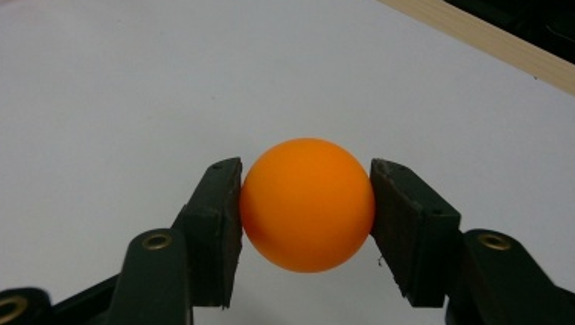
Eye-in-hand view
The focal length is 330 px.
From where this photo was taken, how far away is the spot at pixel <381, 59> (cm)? about 27.7 cm
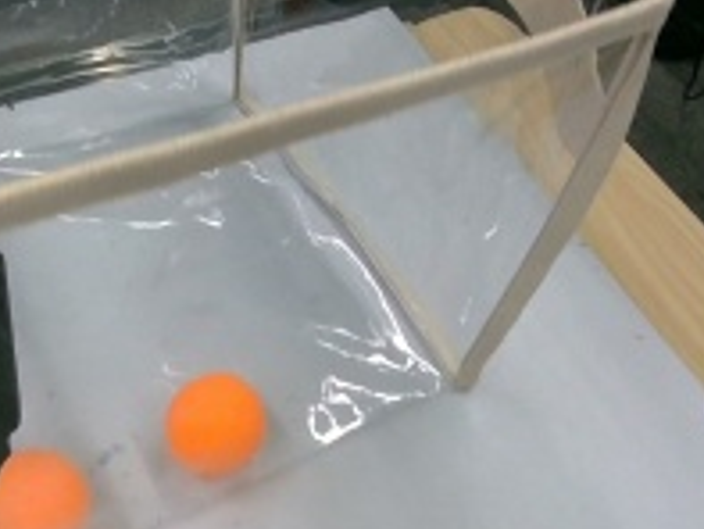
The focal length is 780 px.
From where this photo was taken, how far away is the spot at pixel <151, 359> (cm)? about 34.1 cm
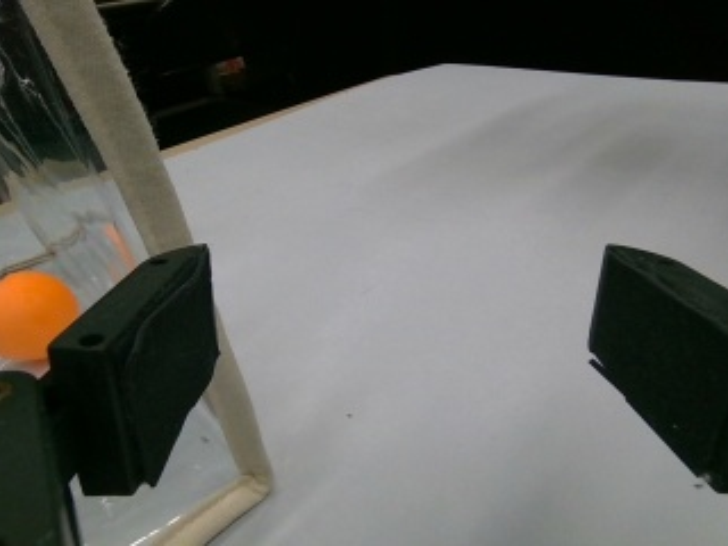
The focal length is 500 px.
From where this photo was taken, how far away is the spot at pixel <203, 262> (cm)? about 9.4 cm
